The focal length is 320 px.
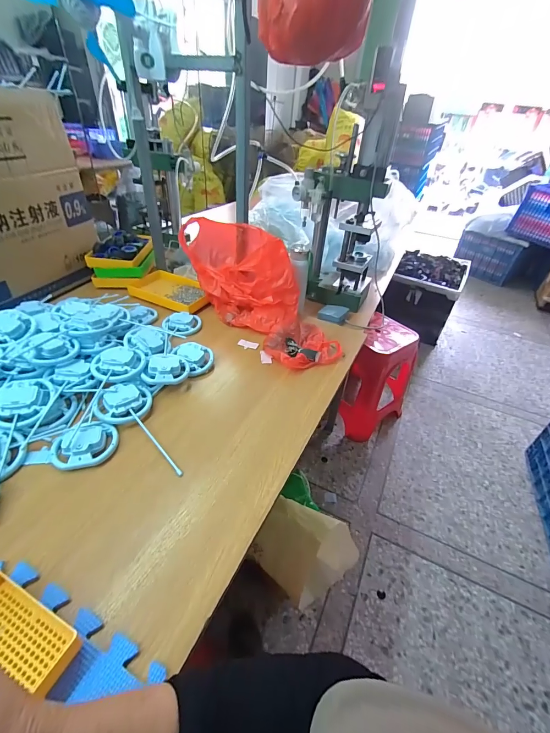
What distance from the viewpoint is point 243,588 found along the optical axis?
1041 millimetres

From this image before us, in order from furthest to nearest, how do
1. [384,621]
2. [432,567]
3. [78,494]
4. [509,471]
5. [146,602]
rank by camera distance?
[509,471]
[432,567]
[384,621]
[78,494]
[146,602]

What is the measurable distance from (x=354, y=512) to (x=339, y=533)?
2.062 feet

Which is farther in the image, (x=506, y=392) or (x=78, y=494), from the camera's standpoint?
(x=506, y=392)

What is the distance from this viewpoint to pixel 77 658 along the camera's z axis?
0.349m

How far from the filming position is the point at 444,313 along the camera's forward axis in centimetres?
239.1

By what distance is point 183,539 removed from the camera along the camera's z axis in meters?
0.463

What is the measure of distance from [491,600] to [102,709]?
1.463 metres

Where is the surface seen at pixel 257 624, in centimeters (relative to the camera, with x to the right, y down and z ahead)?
(-5.7, 82.2, 101.5)

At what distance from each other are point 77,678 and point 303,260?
940mm

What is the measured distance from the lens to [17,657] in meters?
0.344

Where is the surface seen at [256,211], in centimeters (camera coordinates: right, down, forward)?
(-6.5, -54.8, 112.9)

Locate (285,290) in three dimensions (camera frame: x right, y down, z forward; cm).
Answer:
(3.0, -22.4, 93.6)

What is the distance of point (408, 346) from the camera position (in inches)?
58.30

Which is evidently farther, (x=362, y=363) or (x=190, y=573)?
(x=362, y=363)

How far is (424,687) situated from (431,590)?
27.5 centimetres

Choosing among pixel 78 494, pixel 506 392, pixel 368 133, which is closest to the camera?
pixel 78 494

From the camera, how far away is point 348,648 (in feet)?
3.330

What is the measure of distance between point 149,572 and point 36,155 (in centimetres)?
106.1

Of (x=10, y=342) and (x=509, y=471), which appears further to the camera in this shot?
(x=509, y=471)

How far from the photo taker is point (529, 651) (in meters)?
1.074

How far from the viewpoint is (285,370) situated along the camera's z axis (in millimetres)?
781

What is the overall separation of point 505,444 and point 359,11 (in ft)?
6.488
